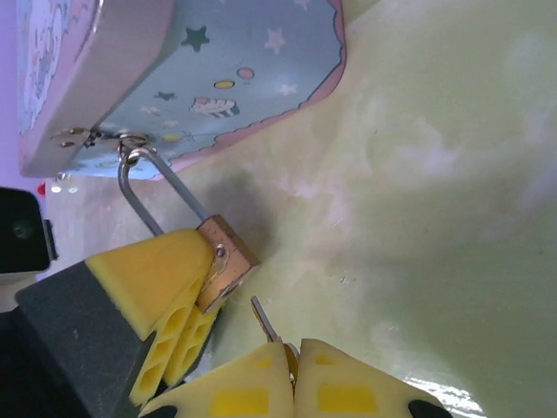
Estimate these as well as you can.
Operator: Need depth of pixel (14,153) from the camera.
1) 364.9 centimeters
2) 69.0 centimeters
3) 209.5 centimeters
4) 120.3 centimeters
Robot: 2) 69.0 centimeters
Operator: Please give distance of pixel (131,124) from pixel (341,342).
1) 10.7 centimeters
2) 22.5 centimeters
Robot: 1) 10.7 centimeters
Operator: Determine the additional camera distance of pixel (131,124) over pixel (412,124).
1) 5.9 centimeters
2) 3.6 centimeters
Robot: 2) 3.6 centimeters
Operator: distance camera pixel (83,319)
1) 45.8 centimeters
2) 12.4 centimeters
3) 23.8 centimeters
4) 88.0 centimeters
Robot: 2) 12.4 centimeters
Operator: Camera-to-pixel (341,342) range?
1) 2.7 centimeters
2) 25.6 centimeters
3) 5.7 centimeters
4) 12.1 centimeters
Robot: 4) 12.1 centimeters
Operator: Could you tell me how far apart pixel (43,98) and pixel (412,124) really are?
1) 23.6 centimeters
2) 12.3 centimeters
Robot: 2) 12.3 centimeters
